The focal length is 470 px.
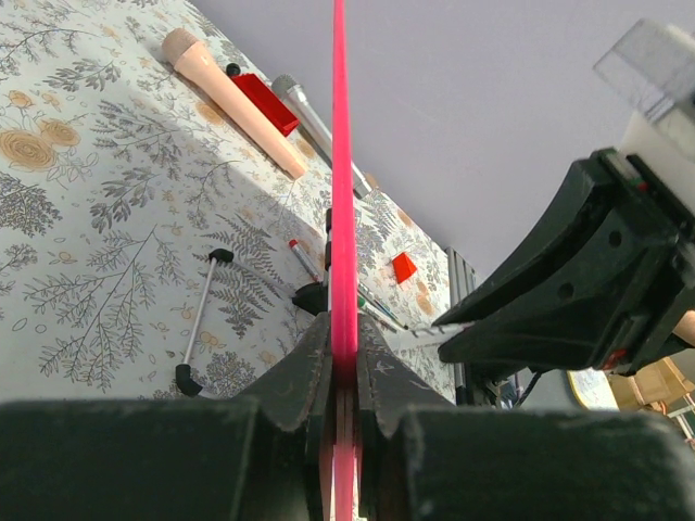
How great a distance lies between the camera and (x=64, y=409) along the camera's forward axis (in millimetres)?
35

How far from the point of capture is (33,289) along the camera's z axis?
301mm

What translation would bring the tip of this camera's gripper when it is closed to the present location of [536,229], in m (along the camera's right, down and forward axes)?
(0.096, -0.036, 0.085)

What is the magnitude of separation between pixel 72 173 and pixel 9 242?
0.093 m

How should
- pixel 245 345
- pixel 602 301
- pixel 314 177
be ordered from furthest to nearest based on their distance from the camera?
pixel 314 177 > pixel 245 345 > pixel 602 301

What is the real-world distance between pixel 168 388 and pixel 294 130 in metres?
0.515

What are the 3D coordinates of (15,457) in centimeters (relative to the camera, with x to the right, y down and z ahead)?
(-2.3, 1.4, 3.2)

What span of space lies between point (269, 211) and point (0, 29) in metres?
0.298

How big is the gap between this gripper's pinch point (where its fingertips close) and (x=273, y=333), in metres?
0.301

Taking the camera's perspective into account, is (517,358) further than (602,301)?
Yes

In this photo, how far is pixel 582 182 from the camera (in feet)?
0.687

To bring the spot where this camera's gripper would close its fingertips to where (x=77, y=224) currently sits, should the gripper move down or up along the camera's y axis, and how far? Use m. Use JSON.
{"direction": "up", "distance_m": 0.048}

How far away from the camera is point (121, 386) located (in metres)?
0.304

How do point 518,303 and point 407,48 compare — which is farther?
point 407,48

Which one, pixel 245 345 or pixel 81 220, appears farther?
pixel 245 345

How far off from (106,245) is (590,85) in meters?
0.771

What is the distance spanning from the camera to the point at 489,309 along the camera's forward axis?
252 mm

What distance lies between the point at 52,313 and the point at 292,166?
1.272 ft

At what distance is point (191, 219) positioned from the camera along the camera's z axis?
0.451 m

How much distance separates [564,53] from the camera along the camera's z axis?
0.751 metres

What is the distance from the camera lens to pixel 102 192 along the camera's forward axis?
39.1cm

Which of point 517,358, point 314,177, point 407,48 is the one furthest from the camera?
point 407,48

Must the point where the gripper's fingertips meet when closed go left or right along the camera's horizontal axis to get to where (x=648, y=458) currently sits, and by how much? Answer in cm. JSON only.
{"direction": "right", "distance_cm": 2.2}

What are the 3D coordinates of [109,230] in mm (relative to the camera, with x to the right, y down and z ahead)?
(-191, -24, 373)

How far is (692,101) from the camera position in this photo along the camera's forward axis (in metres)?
0.150

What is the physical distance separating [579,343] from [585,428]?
23.0 cm

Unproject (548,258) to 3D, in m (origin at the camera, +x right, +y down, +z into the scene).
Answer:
(0.101, -0.001, 0.232)
